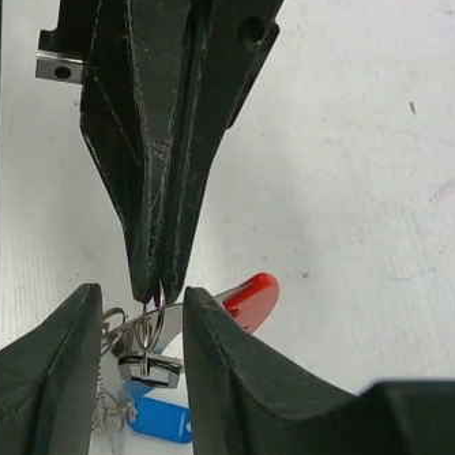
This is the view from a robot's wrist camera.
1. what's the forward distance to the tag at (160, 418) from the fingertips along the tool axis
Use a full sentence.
The remaining forward travel before the fingers are even with the tag at (160, 418) is 4.5 cm.
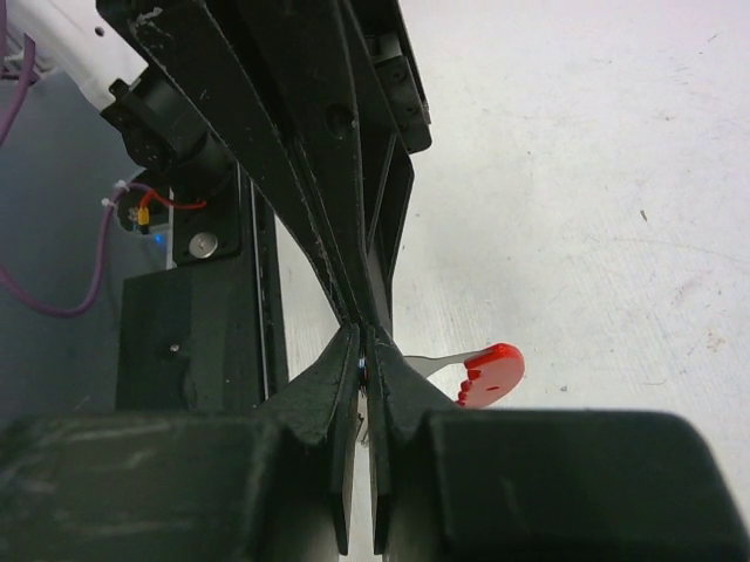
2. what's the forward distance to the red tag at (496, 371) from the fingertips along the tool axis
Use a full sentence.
The remaining forward travel before the fingers are even with the red tag at (496, 371) is 1.0 cm.
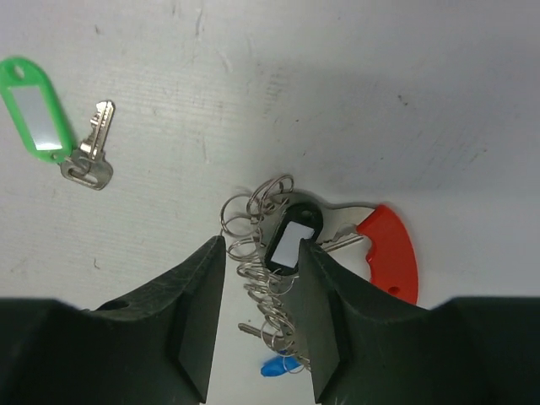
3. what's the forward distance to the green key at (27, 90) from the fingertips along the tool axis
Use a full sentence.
The remaining forward travel before the fingers are even with the green key at (27, 90) is 5.1 cm.
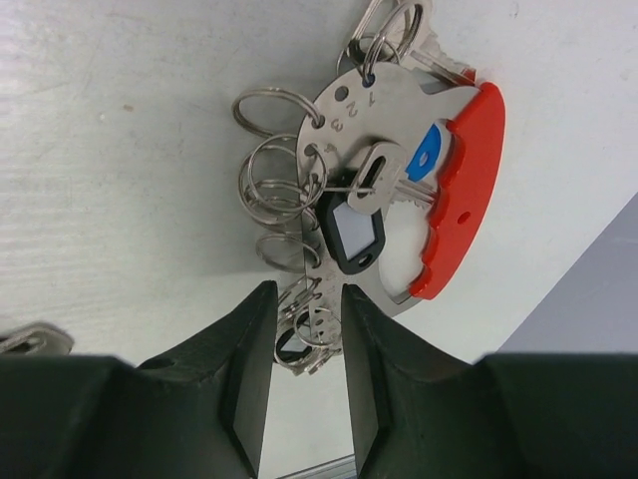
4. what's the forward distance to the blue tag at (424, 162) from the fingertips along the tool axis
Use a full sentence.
The remaining forward travel before the fingers are even with the blue tag at (424, 162) is 3.3 cm.
